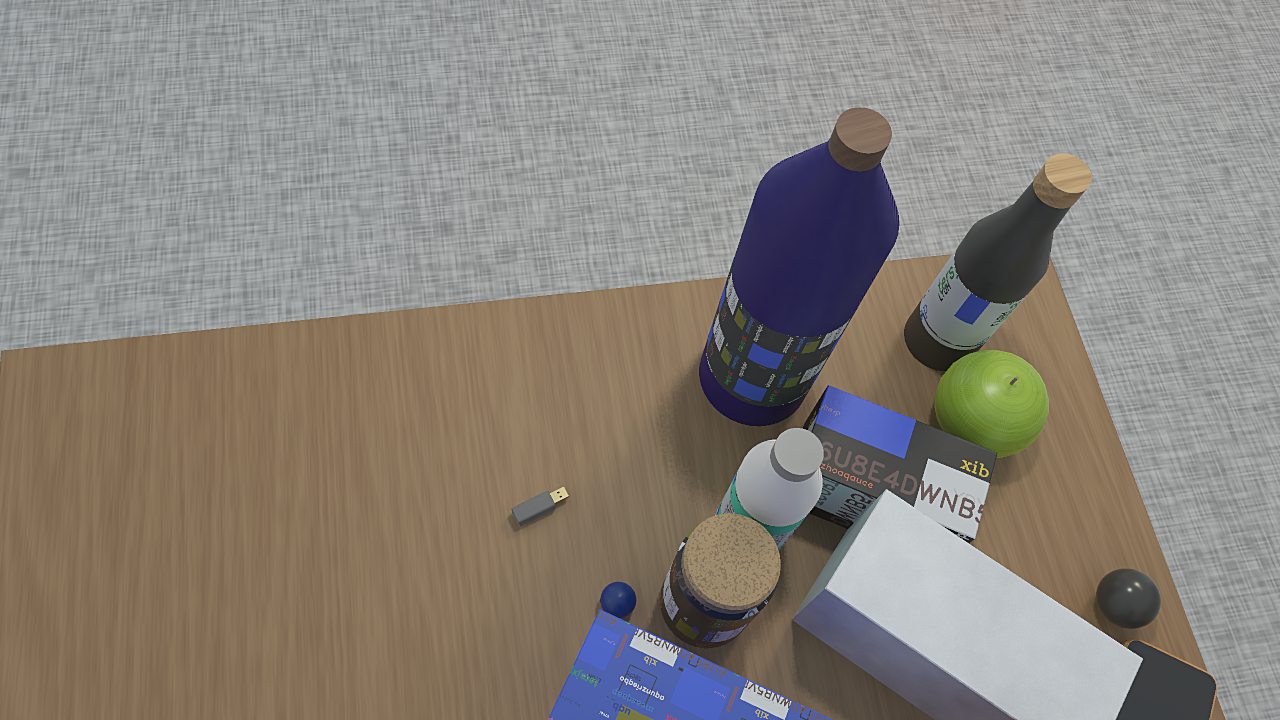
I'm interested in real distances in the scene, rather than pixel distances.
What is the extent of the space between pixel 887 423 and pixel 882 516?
80 mm

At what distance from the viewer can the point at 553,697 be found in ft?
2.328

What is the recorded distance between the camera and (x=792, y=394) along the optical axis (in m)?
0.760

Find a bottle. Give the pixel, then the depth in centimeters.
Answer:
[800, 271], 60.2 centimeters

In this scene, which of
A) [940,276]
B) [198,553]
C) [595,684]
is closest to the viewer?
[595,684]

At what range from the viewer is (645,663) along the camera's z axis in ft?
1.741

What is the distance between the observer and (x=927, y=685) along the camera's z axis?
0.681 metres

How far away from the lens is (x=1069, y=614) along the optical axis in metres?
0.666

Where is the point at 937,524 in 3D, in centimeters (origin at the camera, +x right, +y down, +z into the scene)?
(19.5, 10.8, 68.4)

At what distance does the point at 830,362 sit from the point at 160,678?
0.537m

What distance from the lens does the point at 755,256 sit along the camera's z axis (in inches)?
24.71

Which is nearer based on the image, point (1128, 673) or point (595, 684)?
point (595, 684)

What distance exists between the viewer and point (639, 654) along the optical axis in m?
0.532

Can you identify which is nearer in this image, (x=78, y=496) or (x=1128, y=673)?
(x=1128, y=673)

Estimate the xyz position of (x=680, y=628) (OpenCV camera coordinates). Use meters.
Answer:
(0.027, 0.182, 0.705)

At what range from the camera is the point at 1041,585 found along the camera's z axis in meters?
0.774

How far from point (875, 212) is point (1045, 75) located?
1413 millimetres

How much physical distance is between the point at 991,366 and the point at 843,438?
133 millimetres
